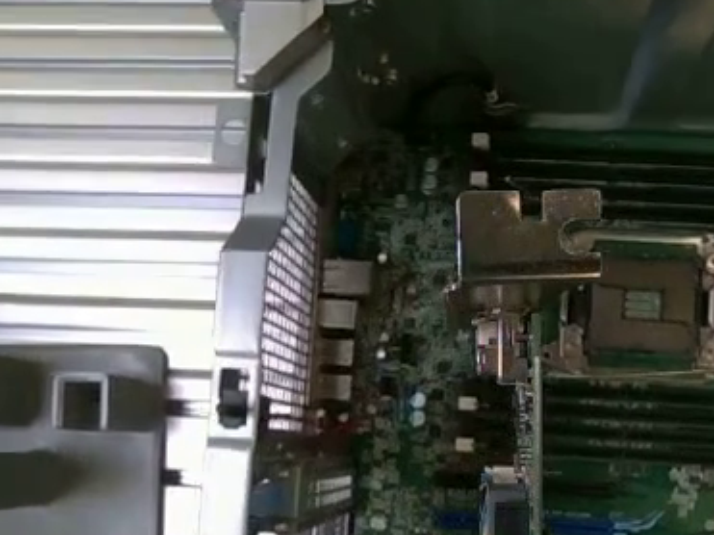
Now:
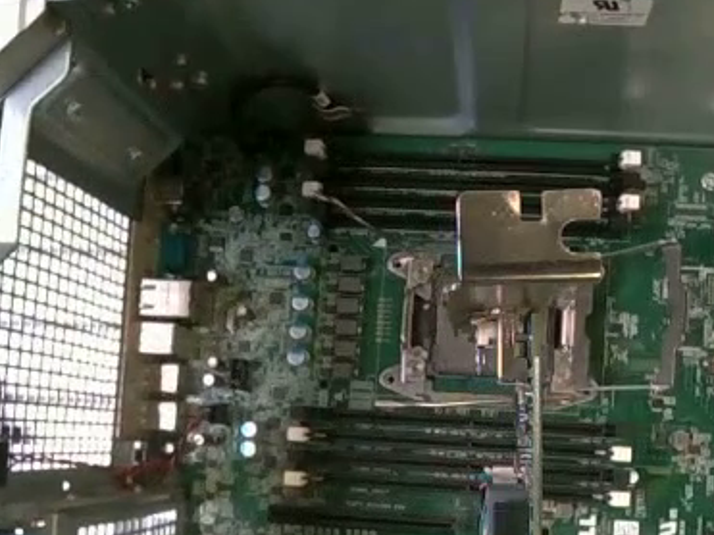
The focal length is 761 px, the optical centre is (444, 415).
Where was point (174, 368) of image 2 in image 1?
[349, 343]
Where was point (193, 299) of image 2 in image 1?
[373, 278]
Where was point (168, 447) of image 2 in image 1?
[342, 416]
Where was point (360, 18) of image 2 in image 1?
[568, 22]
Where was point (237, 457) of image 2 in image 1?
[404, 426]
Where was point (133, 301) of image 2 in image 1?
[319, 280]
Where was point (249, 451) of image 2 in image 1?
[418, 420]
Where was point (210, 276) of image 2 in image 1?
[381, 258]
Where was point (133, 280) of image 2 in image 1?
[319, 260]
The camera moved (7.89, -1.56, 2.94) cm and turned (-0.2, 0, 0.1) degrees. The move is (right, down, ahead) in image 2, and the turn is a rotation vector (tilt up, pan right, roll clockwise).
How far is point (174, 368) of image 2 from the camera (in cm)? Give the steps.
In image 1: (349, 343)
Lens distortion: small
Corrected for the turn = (349, 343) rotated by (0.2, 0, -0.1) degrees = (349, 340)
Parallax in x = 349 - 174 = 175 px
Pixels from centre = 349 - 444 = -95 px
Depth = (focal length × move right - pixels from centre × move ahead) / parallax = (761 × 7.89 - (-95) × 2.94) / 175 = (6004.29 - (-279.3)) / 175 = 6283.59 / 175 = 35.9 cm
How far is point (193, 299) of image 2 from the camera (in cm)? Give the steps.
In image 1: (373, 278)
Lens distortion: small
Corrected for the turn = (373, 278) rotated by (0.2, 0, -0.1) degrees = (373, 275)
Parallax in x = 373 - 193 = 180 px
Pixels from centre = 373 - 444 = -71 px
Depth = (focal length × move right - pixels from centre × move ahead) / parallax = (761 × 7.89 - (-71) × 2.94) / 180 = (6004.29 - (-208.74)) / 180 = 6213.03 / 180 = 34.5 cm
